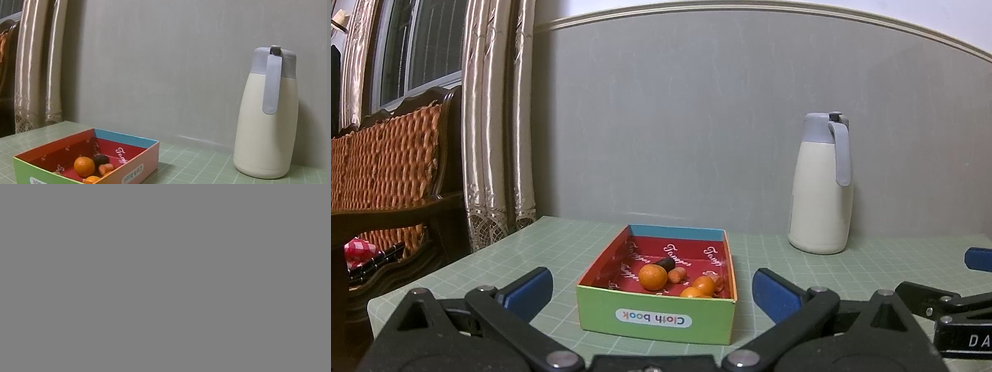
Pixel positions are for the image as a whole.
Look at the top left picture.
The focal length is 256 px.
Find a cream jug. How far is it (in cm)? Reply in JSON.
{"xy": [265, 114], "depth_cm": 48.0}
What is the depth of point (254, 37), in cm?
61.9
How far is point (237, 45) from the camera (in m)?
0.64
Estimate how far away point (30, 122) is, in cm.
75.3
